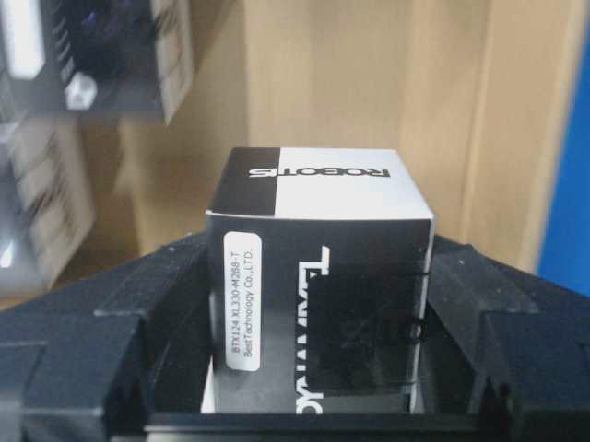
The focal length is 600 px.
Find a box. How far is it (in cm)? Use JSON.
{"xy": [320, 234], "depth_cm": 12.5}
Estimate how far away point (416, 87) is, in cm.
23.3
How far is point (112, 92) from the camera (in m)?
0.180
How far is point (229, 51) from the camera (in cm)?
22.5
